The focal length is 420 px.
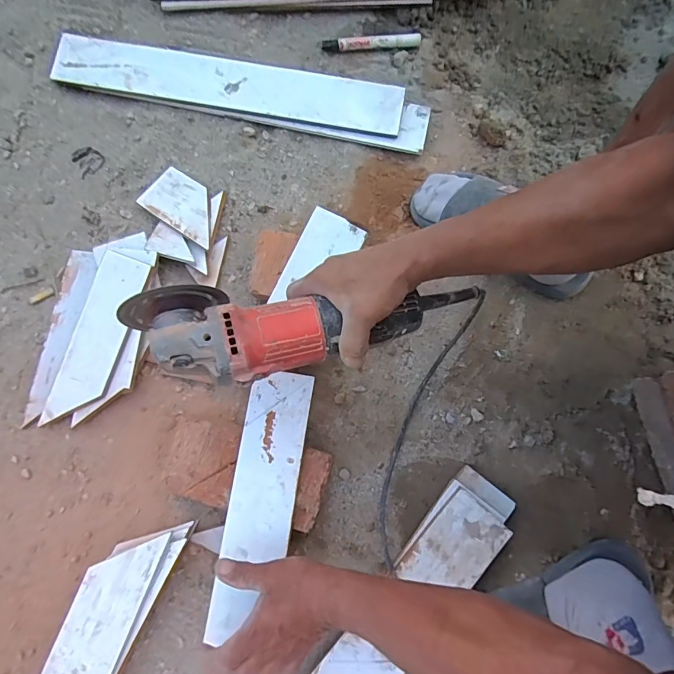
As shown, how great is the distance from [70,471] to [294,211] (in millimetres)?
458

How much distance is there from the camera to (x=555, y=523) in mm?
521

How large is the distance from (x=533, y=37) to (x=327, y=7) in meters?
0.321

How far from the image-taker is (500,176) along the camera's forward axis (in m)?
0.607

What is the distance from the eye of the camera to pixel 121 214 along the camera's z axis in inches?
23.74

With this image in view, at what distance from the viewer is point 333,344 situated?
37.7cm

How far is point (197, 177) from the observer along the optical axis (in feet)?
1.984

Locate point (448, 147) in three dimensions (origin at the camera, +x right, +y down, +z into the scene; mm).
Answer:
(163, -276, 616)

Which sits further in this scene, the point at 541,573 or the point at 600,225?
the point at 541,573

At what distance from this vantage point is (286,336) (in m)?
0.364

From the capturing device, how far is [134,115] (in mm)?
614

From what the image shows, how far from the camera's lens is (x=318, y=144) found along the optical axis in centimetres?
61.1

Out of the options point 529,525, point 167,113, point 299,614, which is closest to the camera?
point 299,614

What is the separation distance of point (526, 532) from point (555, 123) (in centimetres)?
58.8

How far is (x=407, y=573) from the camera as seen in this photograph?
48.0cm

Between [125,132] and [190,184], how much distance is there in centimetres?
13.5

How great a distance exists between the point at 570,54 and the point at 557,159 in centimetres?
19.4

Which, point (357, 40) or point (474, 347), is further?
point (357, 40)

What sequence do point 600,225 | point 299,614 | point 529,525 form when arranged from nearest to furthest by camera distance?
point 600,225 < point 299,614 < point 529,525

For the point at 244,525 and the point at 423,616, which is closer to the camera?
the point at 423,616

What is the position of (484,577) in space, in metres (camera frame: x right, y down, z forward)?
(0.173, 0.282, 0.495)

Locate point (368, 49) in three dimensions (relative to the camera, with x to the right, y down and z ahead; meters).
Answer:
(0.047, -0.430, 0.630)

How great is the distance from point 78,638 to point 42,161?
0.622 metres
